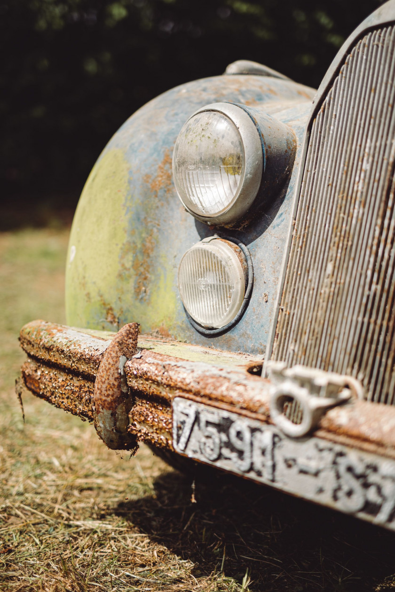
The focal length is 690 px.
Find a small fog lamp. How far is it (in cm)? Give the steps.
Pixel: (212, 282)
Edges: (210, 327), (215, 237)
Apparent span = √((215 − 210)² + (327 − 237)²) = 90 px
Actual span ≈ 15.3 cm
Depth = focal length × actual span ÷ apparent span = 690 × 15.3 ÷ 90 = 117.3 cm
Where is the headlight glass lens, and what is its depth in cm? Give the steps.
Pixel: (208, 163)
Edges: (206, 215), (209, 111)
Apparent span = √((209 − 206)² + (215 − 111)²) = 104 px
Actual span ≈ 17.4 cm
Depth = focal length × actual span ÷ apparent span = 690 × 17.4 ÷ 104 = 115.4 cm
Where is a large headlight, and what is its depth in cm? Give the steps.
Pixel: (230, 161)
Edges: (184, 204), (276, 120)
Apparent span = √((276 − 184)² + (204 − 120)²) = 125 px
Actual span ≈ 20.7 cm
Depth = focal length × actual span ÷ apparent span = 690 × 20.7 ÷ 125 = 114.3 cm
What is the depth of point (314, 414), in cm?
85.1
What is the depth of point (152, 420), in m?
1.032
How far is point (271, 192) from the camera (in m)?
1.165
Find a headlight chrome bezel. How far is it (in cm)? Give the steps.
Pixel: (248, 167)
Edges: (225, 224), (240, 106)
Apparent span = √((240 − 225)² + (224 − 106)²) = 119 px
Actual span ≈ 19.4 cm
Depth = focal length × actual span ÷ apparent span = 690 × 19.4 ÷ 119 = 112.5 cm
